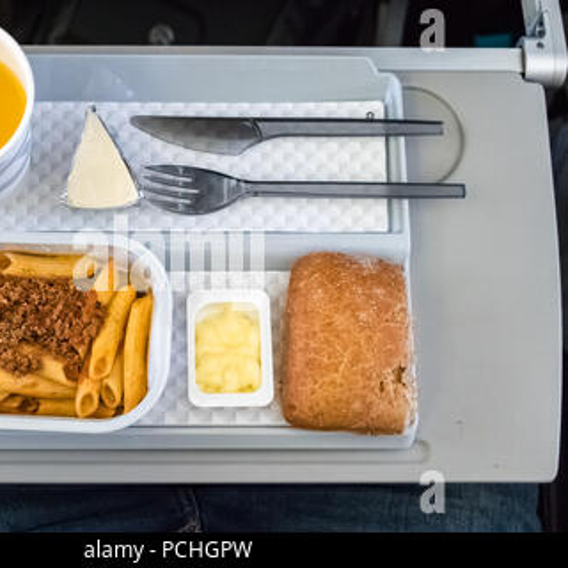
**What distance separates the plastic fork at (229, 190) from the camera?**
66cm

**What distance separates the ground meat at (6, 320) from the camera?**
63cm

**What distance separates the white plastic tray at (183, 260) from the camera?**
65cm

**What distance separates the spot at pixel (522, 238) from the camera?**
67cm

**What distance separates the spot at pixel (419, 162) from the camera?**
68cm

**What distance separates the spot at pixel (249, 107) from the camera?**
68cm

